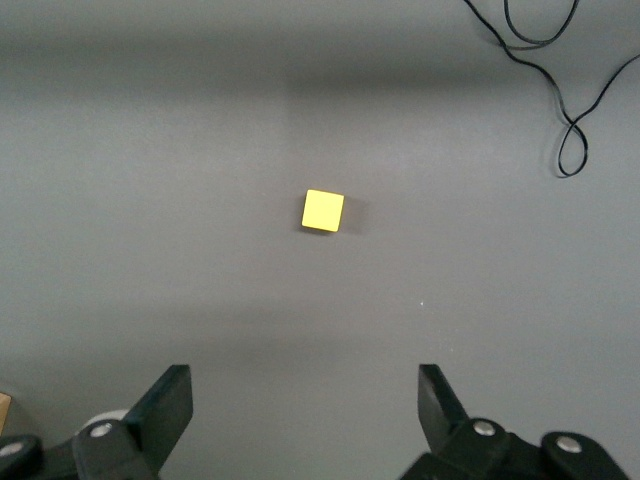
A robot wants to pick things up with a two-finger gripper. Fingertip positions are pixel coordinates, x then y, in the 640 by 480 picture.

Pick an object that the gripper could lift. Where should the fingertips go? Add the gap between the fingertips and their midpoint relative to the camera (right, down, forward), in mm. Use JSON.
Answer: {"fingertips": [[300, 205], [347, 215]], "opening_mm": 69, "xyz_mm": [2, -44, 553]}

